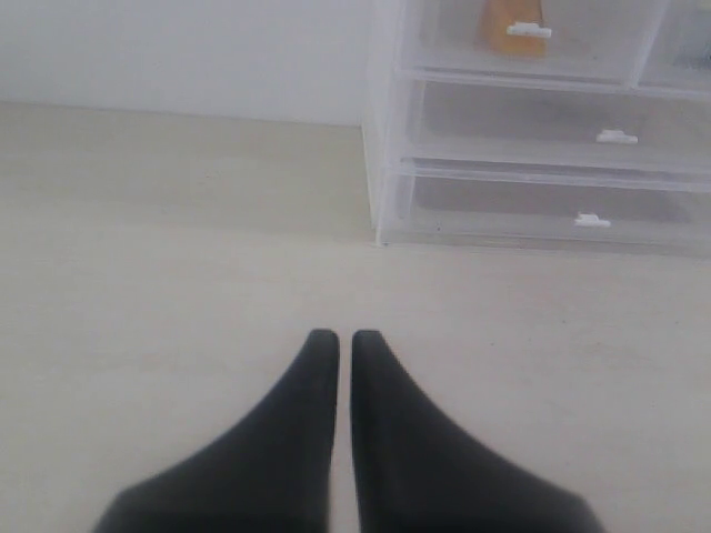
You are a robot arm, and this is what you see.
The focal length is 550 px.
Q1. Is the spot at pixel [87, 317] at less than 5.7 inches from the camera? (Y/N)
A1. N

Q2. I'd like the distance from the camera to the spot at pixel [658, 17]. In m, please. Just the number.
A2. 0.351

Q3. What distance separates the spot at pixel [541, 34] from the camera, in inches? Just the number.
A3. 14.0

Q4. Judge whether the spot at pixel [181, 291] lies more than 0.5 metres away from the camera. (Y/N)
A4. N

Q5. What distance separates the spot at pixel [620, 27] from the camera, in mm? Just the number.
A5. 366

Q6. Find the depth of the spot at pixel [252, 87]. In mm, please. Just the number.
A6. 563

